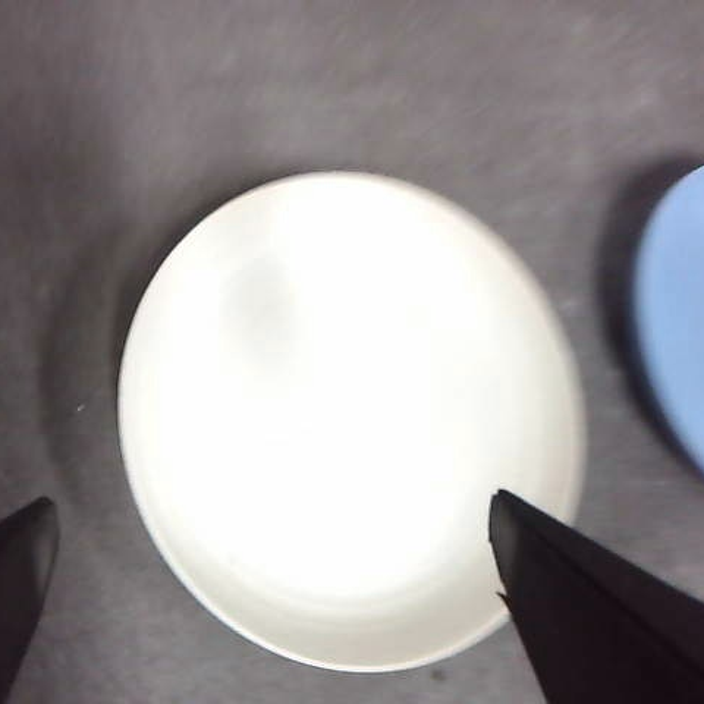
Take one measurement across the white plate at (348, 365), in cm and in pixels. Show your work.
Real size ≈ 20.4 cm
Opposite edges: (219, 615), (477, 221)
Size in the image = √((477 − 219)² + (615 − 221)²) = 471 px
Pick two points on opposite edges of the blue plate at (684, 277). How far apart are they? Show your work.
Real size ≈ 14.2 cm
Opposite edges: (684, 178), (684, 448)
Size in the image = 448 − 178 = 270 px
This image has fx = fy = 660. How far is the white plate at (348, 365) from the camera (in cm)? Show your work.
Depth = focal length × real size / size in the image = 660 × 20.4 / 471 = 28.6 cm
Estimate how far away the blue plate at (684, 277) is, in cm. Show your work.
Depth = focal length × real size / size in the image = 660 × 14.2 / 270 = 34.7 cm
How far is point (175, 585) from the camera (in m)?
0.267
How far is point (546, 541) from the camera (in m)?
0.100
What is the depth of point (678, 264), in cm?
36.4
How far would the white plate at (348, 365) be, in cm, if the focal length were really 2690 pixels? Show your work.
Depth = focal length × real size / size in the image = 2690 × 20.4 / 471 = 116.5 cm
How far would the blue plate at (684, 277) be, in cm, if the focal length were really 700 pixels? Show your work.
Depth = focal length × real size / size in the image = 700 × 14.2 / 270 = 36.8 cm
